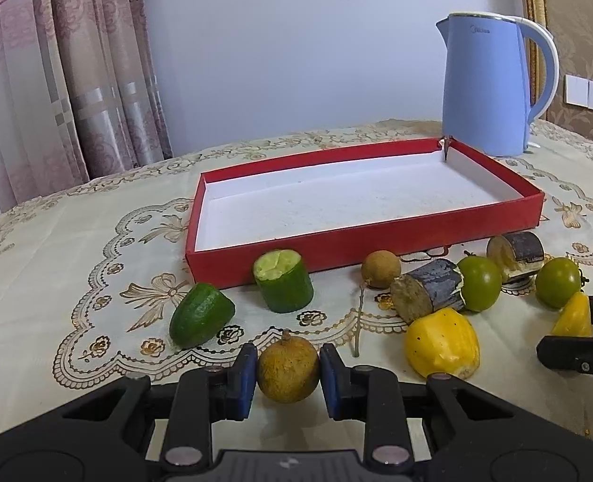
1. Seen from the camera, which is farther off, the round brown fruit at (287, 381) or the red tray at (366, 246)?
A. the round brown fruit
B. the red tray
B. the red tray
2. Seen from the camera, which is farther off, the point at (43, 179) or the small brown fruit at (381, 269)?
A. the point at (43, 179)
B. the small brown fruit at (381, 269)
A. the point at (43, 179)
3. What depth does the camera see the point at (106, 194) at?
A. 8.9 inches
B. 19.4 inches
B. 19.4 inches
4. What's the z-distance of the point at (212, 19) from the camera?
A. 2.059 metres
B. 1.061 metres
B. 1.061 metres
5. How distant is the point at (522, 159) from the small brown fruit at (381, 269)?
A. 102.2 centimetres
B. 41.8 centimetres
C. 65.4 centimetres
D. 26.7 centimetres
B. 41.8 centimetres
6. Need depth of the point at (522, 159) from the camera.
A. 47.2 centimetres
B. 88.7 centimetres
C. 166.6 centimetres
A. 47.2 centimetres
